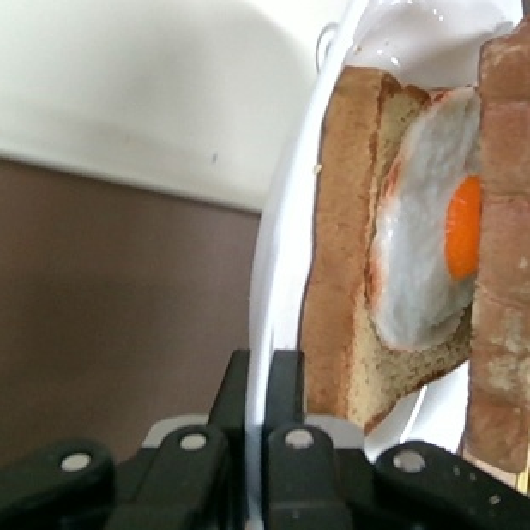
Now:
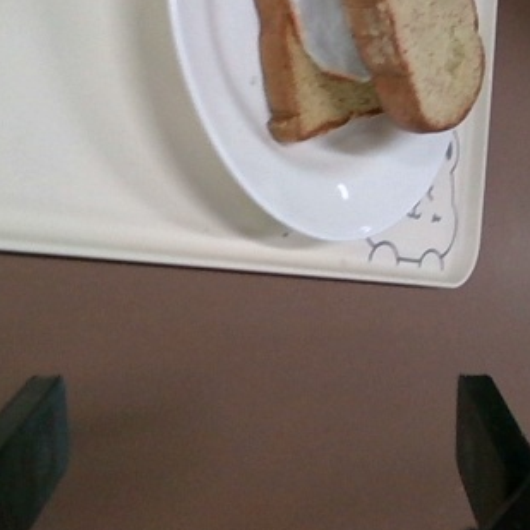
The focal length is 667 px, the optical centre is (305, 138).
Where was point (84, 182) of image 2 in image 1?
out of view
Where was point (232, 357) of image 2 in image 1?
[142, 292]
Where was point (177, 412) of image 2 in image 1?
[74, 352]
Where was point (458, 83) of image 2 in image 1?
hidden
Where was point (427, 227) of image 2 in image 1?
hidden
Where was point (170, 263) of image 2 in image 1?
[81, 172]
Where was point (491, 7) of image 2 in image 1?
out of view
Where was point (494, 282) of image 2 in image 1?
hidden
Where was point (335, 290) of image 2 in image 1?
hidden
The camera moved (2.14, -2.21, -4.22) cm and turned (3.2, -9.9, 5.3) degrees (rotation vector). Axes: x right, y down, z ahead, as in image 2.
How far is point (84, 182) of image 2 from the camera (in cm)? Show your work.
Same point in image 1: out of view, so can't triangulate
Depth by eye ≈ 24.4 cm
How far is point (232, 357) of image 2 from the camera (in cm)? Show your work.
Same point in image 1: (142, 292)
Lens distortion: small
With the camera's turn undone = (142, 292) rotated by (-3.2, 9.9, -5.3) degrees = (275, 337)
Shift in x = 275 − 232 = 43 px
Pixels from centre = 275 − 305 = -30 px
Depth = (focal length × move right − pixels from centre × move ahead) ÷ shift = (667 × 2.14 − (-30) × (-4.22)) ÷ 43 = (1427.38 − 126.6) ÷ 43 = 1300.78 ÷ 43 = 30.3 cm
